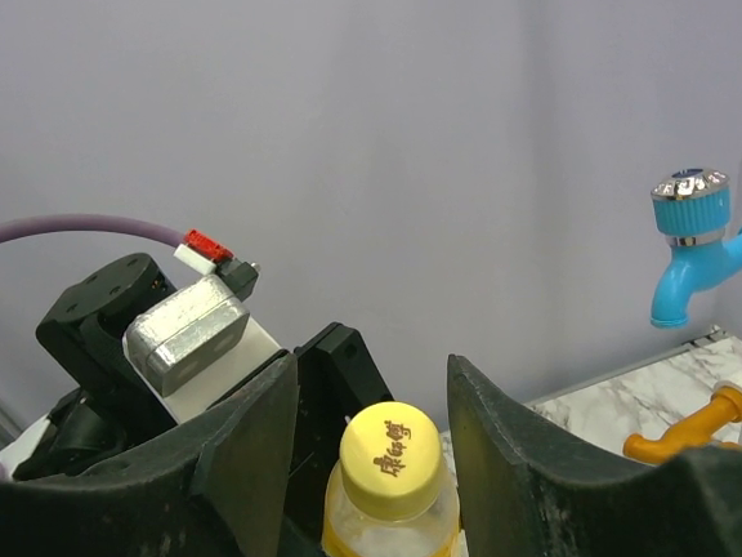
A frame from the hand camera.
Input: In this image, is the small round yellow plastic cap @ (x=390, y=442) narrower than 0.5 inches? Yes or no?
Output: no
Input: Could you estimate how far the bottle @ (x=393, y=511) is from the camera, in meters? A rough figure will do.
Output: roughly 0.14 meters
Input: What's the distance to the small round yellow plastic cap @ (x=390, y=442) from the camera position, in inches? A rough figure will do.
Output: roughly 6 inches
